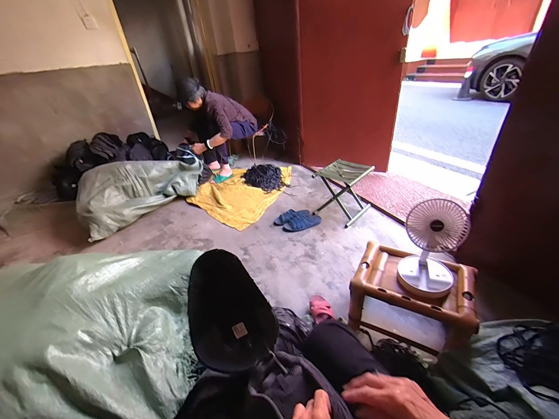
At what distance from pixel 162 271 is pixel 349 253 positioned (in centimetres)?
90.8

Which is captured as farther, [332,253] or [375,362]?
[332,253]

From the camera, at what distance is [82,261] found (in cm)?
85.0

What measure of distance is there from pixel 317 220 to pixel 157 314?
1.034 meters

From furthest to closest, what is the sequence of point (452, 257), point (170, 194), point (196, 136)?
point (196, 136), point (170, 194), point (452, 257)

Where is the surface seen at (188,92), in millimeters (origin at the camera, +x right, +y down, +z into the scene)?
(-728, -932, 1960)

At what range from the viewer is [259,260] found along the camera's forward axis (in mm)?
1359

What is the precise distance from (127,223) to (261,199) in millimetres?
961

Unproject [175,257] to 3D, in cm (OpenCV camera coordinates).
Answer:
(-41.7, 19.2, 98.6)

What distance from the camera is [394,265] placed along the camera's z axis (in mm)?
909

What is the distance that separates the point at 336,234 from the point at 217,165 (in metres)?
1.568

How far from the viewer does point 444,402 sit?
26.05 inches

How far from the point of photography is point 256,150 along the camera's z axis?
2.480 meters

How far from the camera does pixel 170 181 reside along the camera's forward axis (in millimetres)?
2007

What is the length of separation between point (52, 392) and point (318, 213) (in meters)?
1.404

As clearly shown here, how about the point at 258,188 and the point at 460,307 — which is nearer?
the point at 460,307

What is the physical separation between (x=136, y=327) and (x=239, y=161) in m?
1.989

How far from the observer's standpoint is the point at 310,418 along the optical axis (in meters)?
0.330

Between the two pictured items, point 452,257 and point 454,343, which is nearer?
point 454,343

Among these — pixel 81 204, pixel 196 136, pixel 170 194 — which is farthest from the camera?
pixel 196 136

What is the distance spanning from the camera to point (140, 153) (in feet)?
7.858

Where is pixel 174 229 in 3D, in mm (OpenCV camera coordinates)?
(-721, 141, 1685)

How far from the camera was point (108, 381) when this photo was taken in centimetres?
66.7
